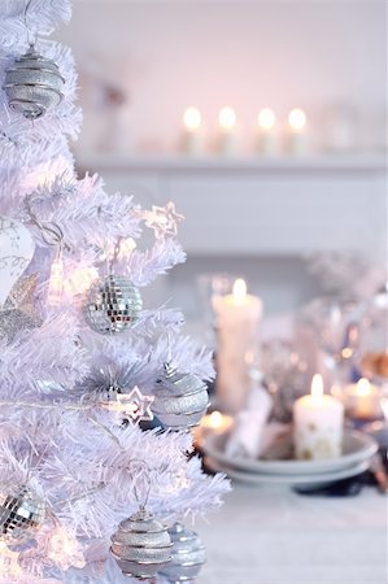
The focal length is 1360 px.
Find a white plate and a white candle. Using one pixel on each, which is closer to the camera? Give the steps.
White plate: at (296, 467), depth ≈ 179.7 cm
White candle: at (235, 344), depth ≈ 221.7 cm
Depths: 179.7 < 221.7
Closer to the camera: white plate
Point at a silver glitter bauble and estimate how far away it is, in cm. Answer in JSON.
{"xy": [140, 545], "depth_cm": 137.1}
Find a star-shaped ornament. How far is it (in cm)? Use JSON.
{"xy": [131, 405], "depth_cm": 140.0}
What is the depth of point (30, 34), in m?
1.403
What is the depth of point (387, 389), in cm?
225.5
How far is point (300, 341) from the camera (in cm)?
242.2
